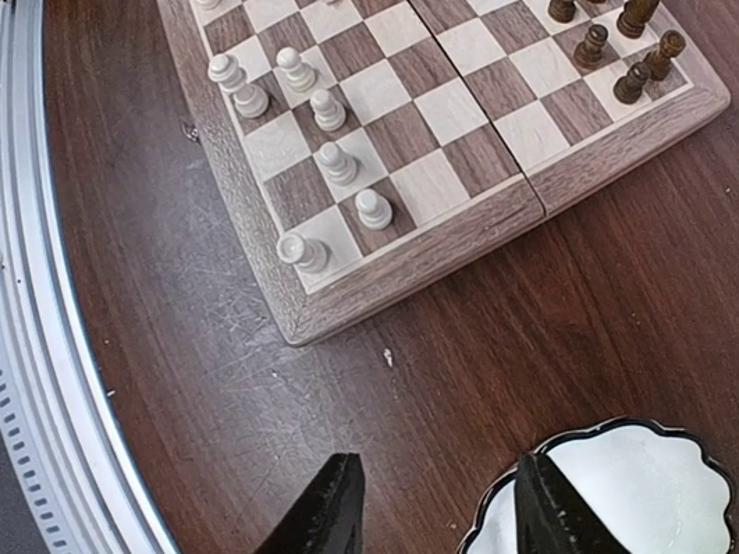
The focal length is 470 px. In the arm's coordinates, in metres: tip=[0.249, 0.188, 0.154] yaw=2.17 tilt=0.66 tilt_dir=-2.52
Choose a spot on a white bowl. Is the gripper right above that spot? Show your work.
White bowl: at (633, 482)
Spot straight below the gripper: (445, 399)
Gap right in the image ≈ 0.091 m
Gap up in the image ≈ -0.045 m
Image right, in the arm's axes = (cos(yaw), sin(yaw)) = (cos(2.17), sin(2.17)) = (-0.564, 0.826)
Image up, in the arm's axes = (-sin(yaw), cos(yaw)) = (-0.826, -0.564)
Move = gap right · image right + gap up · image up = 0.091 · (-0.564, 0.826) + (-0.045) · (-0.826, -0.564) = (-0.014, 0.101) m
New position = tip + move = (0.249, 0.188) + (-0.014, 0.101) = (0.235, 0.289) m
Length of the move = √((-0.014)² + 0.101²) = 0.102 m
Lined up (within 0.02 m)? 0.102 ≥ 0.02, so no
